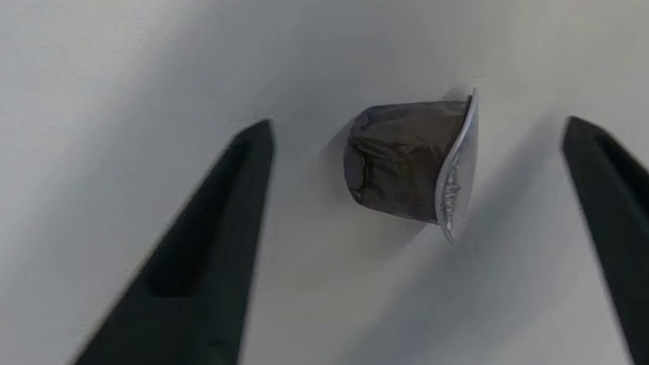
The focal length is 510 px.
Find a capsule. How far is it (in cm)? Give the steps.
Location: (414, 163)
Edge pixels: (345, 147), (475, 169)
Span in the image = √((475 − 345)² + (169 − 147)²) = 132 px
True span ≈ 3.0 cm
Depth = focal length × true span / span in the image = 510 × 3.0 / 132 = 11.6 cm
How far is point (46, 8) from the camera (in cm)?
11.0
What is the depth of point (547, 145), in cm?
13.7
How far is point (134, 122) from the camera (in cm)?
12.3
